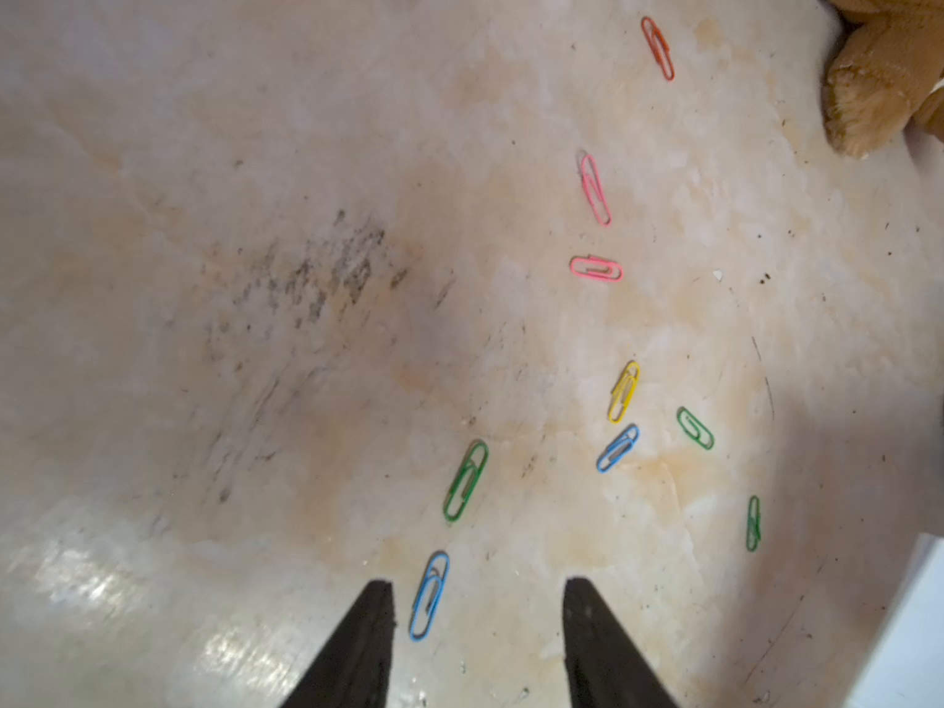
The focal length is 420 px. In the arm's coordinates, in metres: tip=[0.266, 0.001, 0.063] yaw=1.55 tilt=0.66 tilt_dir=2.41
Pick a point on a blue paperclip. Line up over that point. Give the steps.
Blue paperclip: at (429, 594)
Going straight down, the gripper lands at: (404, 526)
Error right in the image ≈ 0.009 m
Error up in the image ≈ -0.025 m
Image right, in the arm's axes = (cos(yaw), sin(yaw)) = (cos(1.55), sin(1.55)) = (0.021, 1.000)
Image up, in the arm's axes = (-sin(yaw), cos(yaw)) = (-1.000, 0.021)
Move = error right × image right + error up × image up = 0.009 × (0.021, 1.000) + (-0.025) × (-1.000, 0.021) = (0.025, 0.008) m
Target = tip + move = (0.266, 0.001) + (0.025, 0.008) = (0.291, 0.009) m
Length of the move = √(0.025² + 0.008²) = 0.026 m
Lined up before the move (within 0.02 m)? 0.026 ≥ 0.02, so no
